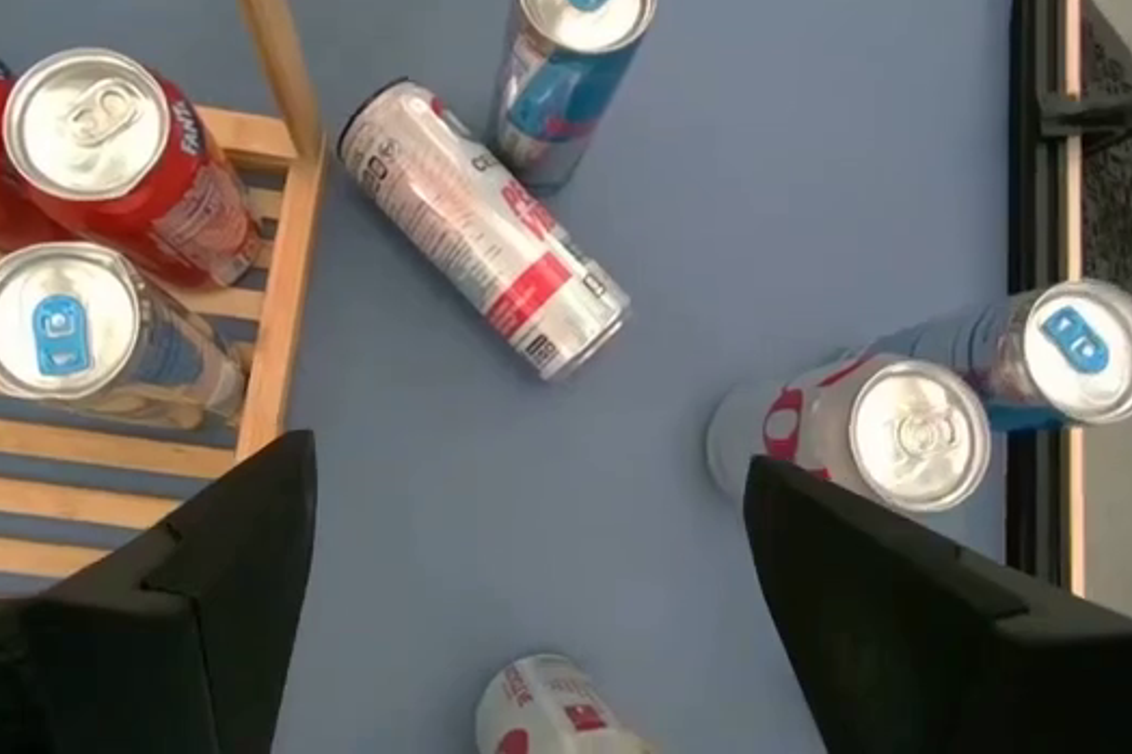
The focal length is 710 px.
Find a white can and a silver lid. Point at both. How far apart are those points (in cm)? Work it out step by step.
White can: at (878, 420), depth ≈ 25.1 cm
Silver lid: at (85, 119), depth ≈ 23.6 cm
Gap across the image ≈ 29.4 cm
Depth gap = 25.1 − 23.6 = 1.5 cm
Straight-line distance = √(gap across the image² + depth gap²) = √(29.4² + 1.5²) = 29.4 cm
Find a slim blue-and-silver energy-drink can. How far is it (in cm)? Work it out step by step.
Pixel: (1050, 351)
Edges: (1001, 301), (1034, 428)
Size in pixels = √((1034 − 1001)² + (428 − 301)²) = 131 px
Actual size ≈ 4.9 cm
Distance from the camera = focal length × actual size / size in pixels = 710 × 4.9 / 131 = 26.6 cm
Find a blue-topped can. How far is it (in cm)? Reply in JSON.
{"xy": [580, 16], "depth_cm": 25.4}
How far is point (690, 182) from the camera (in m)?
0.39
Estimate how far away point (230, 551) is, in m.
0.07
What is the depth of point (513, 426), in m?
0.36
